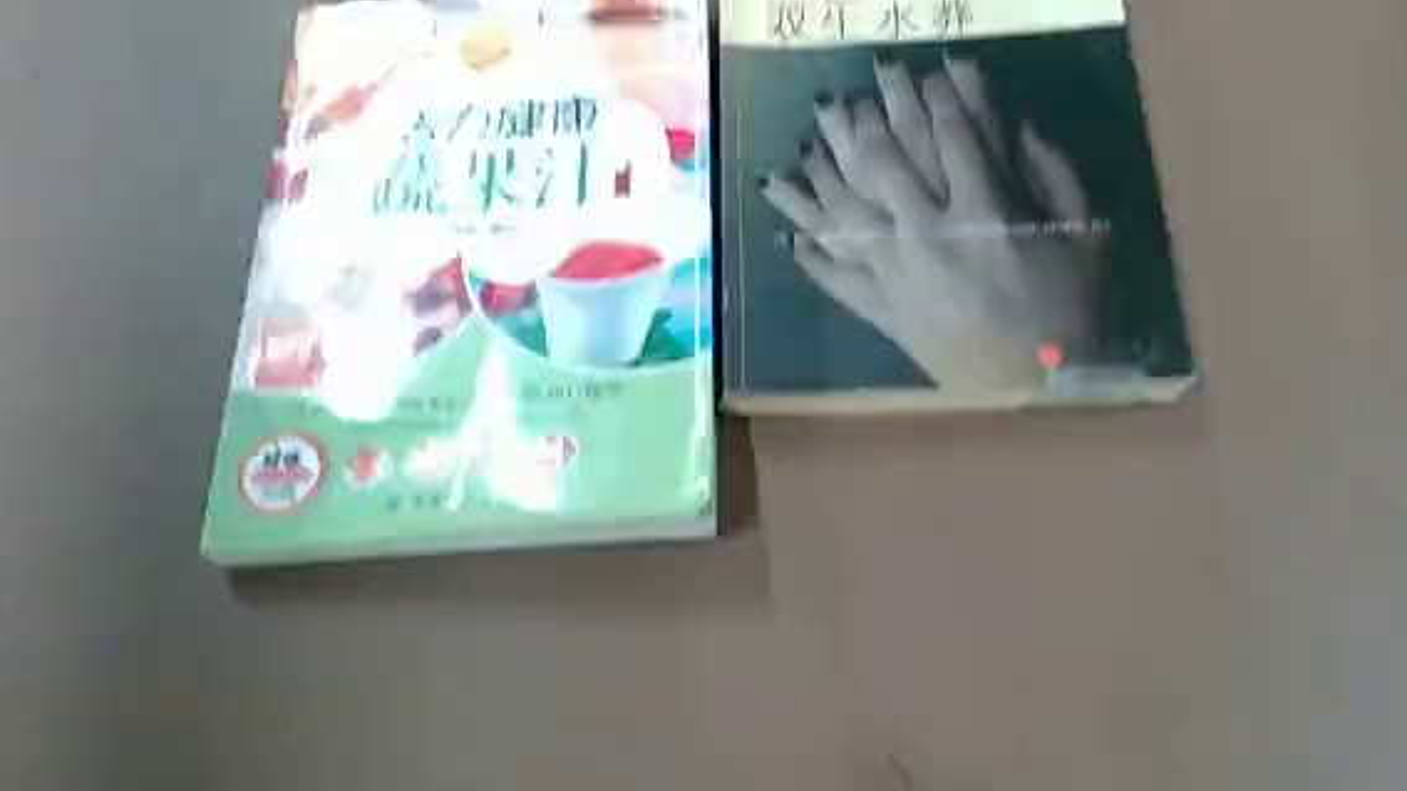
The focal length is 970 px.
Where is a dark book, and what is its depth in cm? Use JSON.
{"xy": [946, 231], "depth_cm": 34.9}
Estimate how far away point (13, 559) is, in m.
0.326
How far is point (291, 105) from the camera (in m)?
0.380
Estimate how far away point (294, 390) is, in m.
0.332
